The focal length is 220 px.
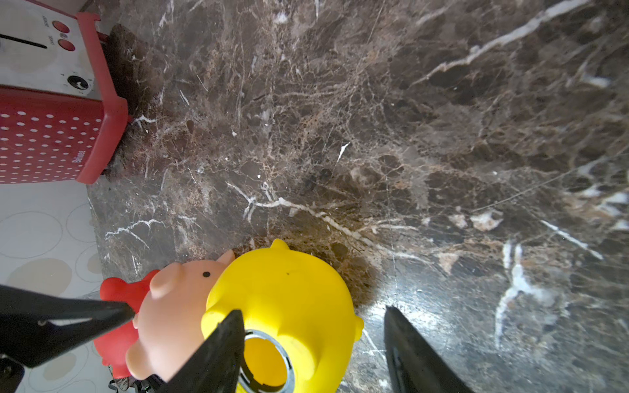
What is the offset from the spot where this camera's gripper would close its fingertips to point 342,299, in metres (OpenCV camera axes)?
(0.020, 0.017, 0.059)

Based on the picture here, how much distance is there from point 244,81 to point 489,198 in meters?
0.237

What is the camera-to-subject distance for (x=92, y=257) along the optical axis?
621 millimetres

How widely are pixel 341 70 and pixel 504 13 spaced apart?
102 millimetres

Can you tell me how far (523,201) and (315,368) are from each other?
15.2cm

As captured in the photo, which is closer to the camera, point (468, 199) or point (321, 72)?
point (468, 199)

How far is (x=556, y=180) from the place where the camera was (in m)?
0.124

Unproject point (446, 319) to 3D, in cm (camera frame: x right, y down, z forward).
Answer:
(9.9, 8.6, 16.4)

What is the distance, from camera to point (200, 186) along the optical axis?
30.0cm

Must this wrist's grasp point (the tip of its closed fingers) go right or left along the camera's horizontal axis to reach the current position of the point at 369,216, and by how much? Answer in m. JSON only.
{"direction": "right", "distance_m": 0.046}

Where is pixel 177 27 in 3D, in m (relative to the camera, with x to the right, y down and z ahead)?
(-0.174, -0.200, 0.279)

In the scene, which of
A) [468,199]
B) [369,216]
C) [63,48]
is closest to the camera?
[468,199]

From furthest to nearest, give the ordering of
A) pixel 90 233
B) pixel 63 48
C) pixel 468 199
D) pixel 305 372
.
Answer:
pixel 90 233 → pixel 63 48 → pixel 468 199 → pixel 305 372

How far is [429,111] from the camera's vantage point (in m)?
0.151

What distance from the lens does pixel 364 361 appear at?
0.674ft

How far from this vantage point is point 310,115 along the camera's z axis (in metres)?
0.199

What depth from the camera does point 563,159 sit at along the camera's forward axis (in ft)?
0.399

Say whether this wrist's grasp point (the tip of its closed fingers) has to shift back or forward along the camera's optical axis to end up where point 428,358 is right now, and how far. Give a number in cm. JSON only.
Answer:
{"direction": "back", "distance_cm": 2.8}

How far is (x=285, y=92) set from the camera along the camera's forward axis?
0.209 metres

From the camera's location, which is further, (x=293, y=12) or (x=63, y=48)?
(x=63, y=48)

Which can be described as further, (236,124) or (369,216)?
(236,124)

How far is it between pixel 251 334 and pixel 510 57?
0.707 feet

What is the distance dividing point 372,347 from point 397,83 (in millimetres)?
208

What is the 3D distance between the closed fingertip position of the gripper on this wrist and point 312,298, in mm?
47

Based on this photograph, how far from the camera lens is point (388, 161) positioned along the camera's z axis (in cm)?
17.0

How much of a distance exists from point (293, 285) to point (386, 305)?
0.092 meters

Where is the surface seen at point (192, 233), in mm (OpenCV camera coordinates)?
(-180, 53, 327)
